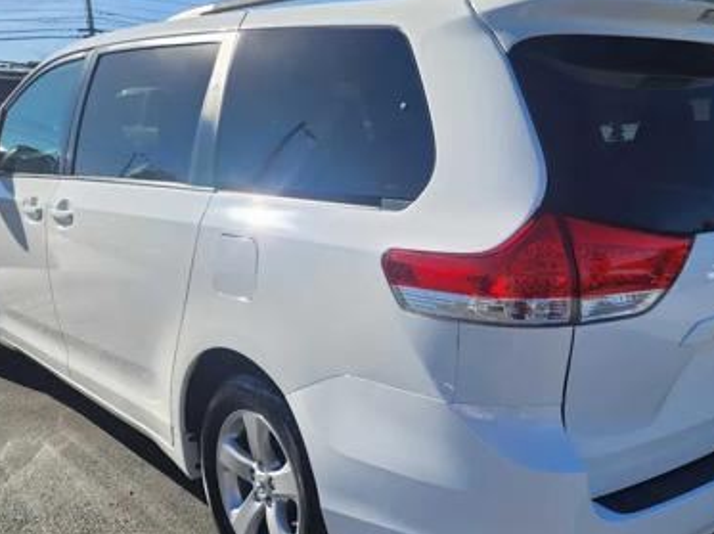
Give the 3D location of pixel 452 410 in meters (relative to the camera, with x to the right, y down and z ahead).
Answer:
(0.23, 0.34, 1.94)

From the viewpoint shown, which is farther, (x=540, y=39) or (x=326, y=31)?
(x=326, y=31)

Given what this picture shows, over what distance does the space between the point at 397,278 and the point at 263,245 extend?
23.8 inches

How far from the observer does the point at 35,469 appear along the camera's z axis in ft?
12.7

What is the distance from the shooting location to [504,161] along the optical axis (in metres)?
1.97

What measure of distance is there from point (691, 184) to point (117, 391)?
243 cm

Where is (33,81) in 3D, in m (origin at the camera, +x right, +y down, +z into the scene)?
(-1.64, -0.94, 4.53)

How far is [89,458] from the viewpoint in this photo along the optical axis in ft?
13.1

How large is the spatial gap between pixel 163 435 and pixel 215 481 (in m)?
0.38

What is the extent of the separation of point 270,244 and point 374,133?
0.45m

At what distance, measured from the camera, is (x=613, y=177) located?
2.01m

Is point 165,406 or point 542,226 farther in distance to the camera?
point 165,406

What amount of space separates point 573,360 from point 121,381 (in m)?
2.16

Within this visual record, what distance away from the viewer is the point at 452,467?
6.39 ft

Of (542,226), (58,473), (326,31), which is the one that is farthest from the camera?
(58,473)

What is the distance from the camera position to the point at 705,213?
211 cm

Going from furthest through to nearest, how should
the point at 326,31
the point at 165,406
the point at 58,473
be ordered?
the point at 58,473 > the point at 165,406 > the point at 326,31

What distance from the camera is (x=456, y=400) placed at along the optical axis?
1.93m

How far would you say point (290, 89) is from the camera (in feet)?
8.85

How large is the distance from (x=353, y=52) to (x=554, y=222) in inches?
36.3

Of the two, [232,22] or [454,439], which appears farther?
[232,22]

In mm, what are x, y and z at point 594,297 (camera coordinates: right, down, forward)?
(552, 70, 1900)

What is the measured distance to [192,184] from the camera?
9.82 feet
